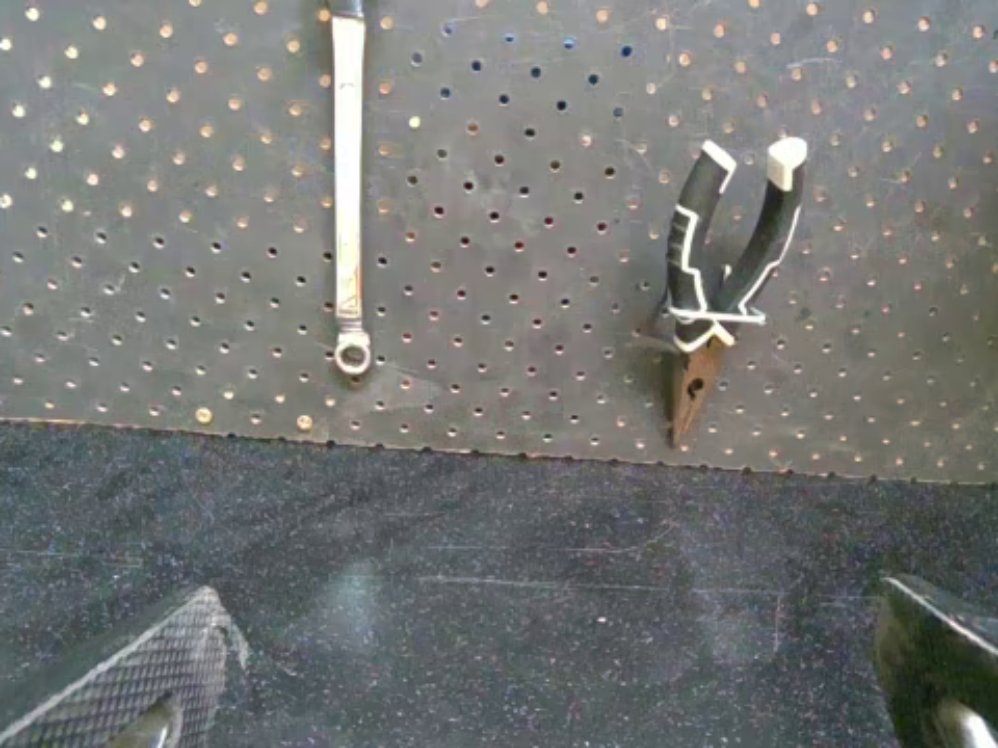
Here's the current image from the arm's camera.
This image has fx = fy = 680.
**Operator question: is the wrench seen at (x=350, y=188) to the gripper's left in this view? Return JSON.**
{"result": true}

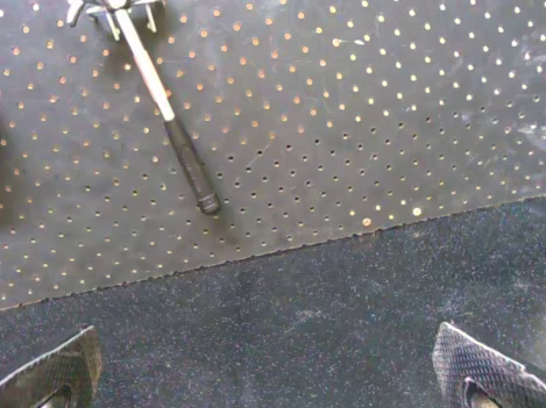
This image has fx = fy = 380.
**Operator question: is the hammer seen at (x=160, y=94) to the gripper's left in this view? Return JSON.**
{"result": true}

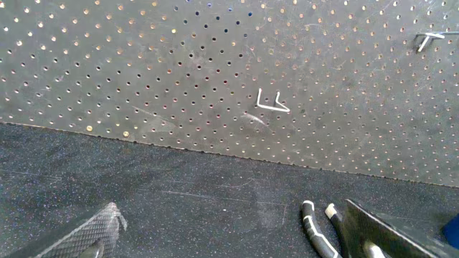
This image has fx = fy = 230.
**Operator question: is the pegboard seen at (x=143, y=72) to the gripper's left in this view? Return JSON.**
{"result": true}

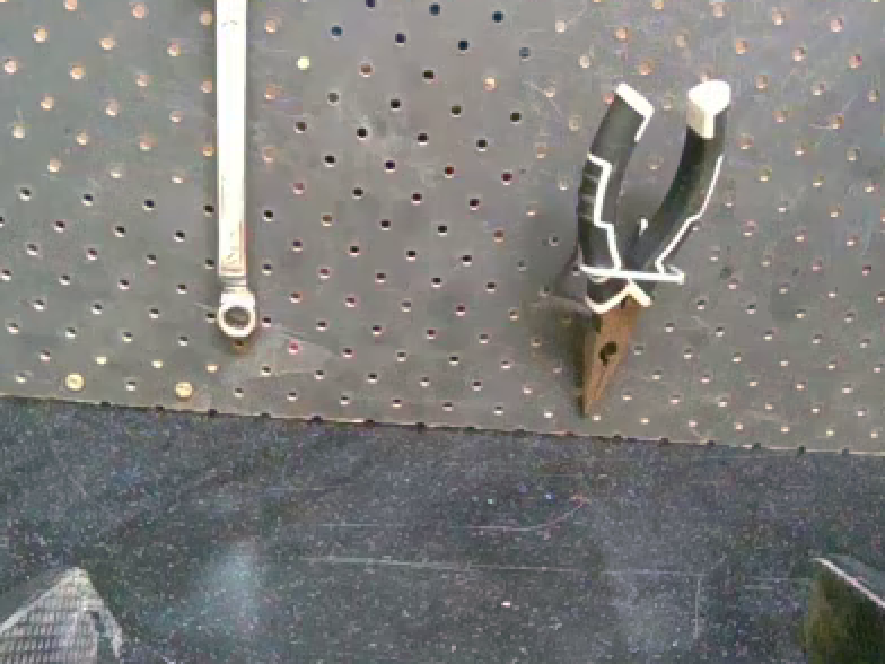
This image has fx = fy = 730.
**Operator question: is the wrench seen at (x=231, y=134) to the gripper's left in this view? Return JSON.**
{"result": true}

